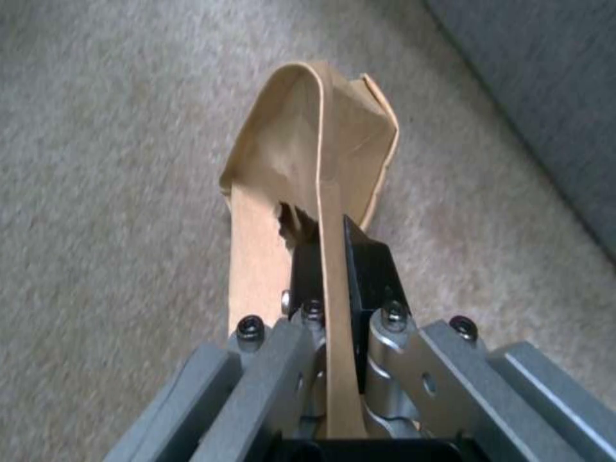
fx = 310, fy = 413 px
Prompt: Looking at this photo, what's the depth of pixel (x=330, y=213)? Report lengths in cm.
Response: Roughly 11.9 centimeters

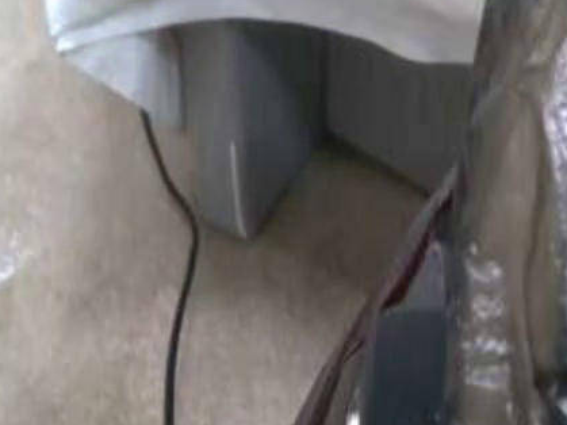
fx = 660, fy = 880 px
Prompt: Looking at this photo, what's the depth of the dark liner seen at (x=516, y=225)? Report lengths in cm.
Response: Roughly 9.9 centimeters

